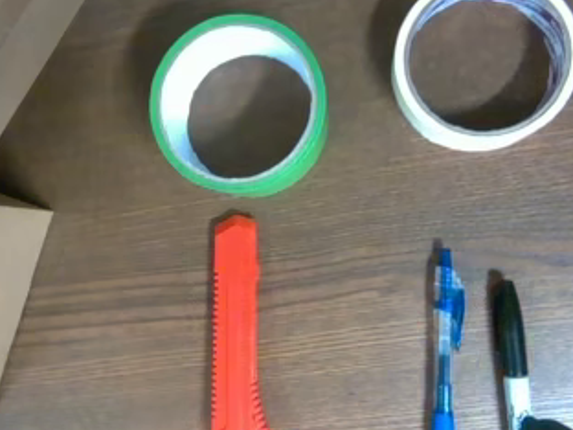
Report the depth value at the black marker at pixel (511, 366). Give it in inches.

Estimated at 12.7 in.

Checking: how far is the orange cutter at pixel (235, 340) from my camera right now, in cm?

The orange cutter at pixel (235, 340) sits about 33.6 cm away.

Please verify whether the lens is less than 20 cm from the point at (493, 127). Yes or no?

no

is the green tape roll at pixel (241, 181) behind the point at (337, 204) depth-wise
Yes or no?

no

